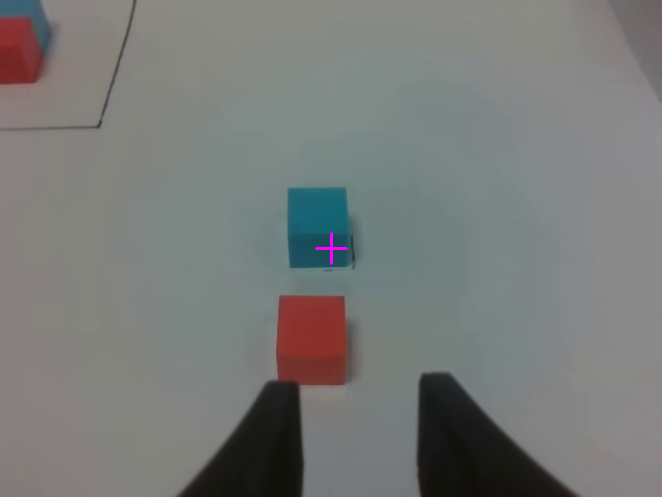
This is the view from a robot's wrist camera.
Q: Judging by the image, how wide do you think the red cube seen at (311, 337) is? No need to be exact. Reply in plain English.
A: The red cube seen at (311, 337): about 0.04 m.
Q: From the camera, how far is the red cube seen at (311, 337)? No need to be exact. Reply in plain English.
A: It's roughly 0.36 m from the lens.
